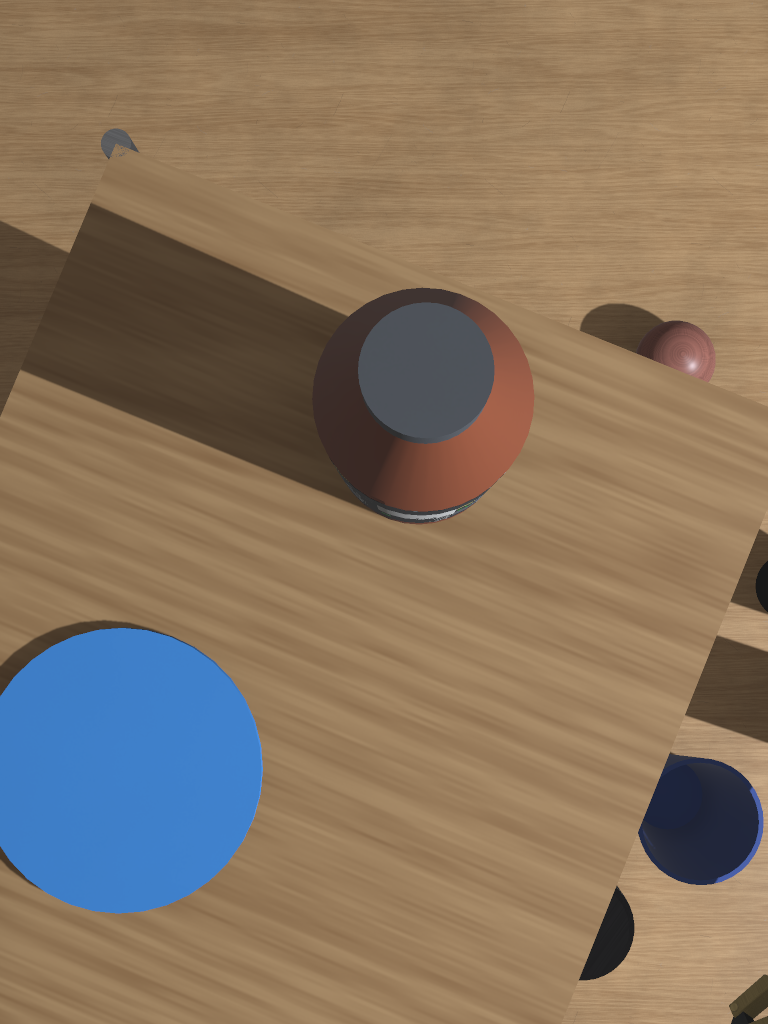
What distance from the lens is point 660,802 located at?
988 millimetres

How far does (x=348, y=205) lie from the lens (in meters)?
1.014

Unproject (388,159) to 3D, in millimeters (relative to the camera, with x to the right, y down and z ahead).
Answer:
(3, -258, 1015)

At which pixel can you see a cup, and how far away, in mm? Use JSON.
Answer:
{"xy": [701, 821], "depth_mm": 971}

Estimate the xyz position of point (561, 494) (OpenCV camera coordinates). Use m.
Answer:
(0.059, -0.006, 0.460)

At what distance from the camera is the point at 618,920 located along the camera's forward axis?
0.868m

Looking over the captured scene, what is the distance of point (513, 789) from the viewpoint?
1.496ft

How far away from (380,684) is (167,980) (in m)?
0.119

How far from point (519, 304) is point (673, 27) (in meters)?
0.233

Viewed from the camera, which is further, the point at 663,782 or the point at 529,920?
the point at 663,782

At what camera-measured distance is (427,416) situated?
305 millimetres

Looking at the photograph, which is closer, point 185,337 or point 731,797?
point 185,337

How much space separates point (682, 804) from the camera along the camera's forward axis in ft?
3.239

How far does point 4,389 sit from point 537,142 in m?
0.428

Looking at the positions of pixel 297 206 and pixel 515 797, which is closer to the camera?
pixel 515 797

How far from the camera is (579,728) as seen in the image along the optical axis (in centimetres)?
45.6

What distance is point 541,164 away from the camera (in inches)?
39.91

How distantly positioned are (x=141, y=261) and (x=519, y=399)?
177mm
